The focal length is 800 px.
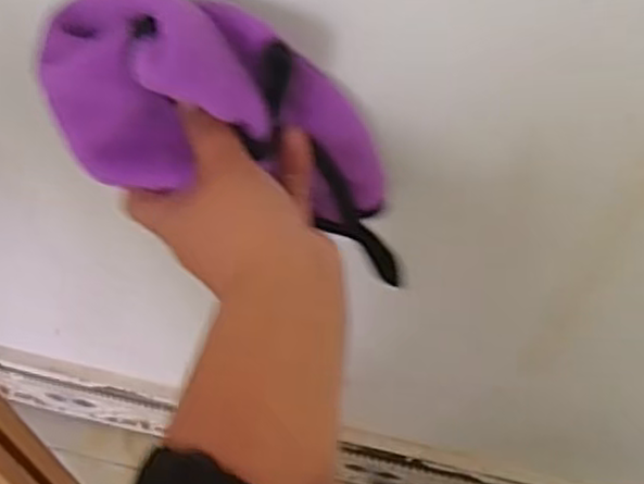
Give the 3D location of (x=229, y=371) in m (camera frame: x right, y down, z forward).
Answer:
(-0.036, 0.050, 0.310)

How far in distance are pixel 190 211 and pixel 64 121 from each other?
8.4 cm

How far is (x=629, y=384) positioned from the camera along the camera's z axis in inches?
24.22

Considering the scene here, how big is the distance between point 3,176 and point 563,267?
1.259 ft

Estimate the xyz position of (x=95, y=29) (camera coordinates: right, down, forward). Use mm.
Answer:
(-105, -98, 362)

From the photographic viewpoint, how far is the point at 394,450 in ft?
2.448

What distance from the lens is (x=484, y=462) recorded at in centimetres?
73.6

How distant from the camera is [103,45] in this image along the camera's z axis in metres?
0.355

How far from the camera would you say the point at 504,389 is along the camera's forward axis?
636 mm

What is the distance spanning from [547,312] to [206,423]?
31.9 cm

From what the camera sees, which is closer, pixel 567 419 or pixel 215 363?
pixel 215 363

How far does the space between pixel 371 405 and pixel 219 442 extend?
0.438 meters

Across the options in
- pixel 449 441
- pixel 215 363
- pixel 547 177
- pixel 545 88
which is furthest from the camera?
pixel 449 441

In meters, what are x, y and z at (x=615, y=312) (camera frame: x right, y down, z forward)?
(0.191, 0.046, 0.529)

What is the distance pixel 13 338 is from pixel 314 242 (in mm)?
523

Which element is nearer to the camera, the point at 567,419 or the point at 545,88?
the point at 545,88

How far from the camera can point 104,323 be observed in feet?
2.331

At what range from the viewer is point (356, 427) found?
745mm

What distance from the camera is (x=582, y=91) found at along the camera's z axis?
1.262 ft

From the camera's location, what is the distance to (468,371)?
24.87 inches

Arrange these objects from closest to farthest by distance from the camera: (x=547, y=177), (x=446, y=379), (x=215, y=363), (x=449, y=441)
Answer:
(x=215, y=363), (x=547, y=177), (x=446, y=379), (x=449, y=441)

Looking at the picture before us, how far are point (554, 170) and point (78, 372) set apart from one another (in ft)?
1.764
